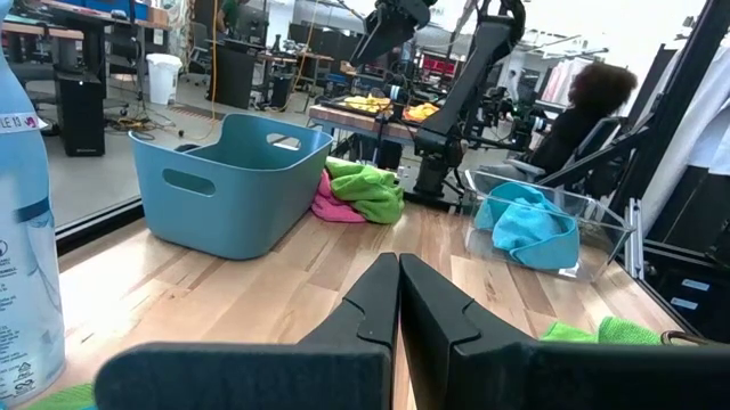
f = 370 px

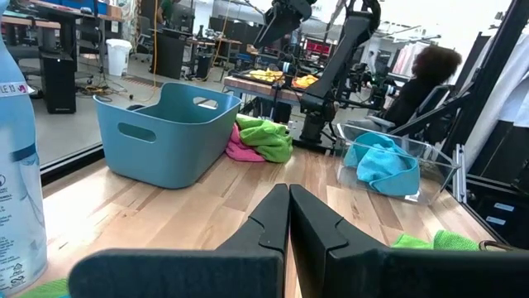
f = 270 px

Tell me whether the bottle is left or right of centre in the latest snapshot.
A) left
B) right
A) left
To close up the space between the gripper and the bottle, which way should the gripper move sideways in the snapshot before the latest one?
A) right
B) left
B) left
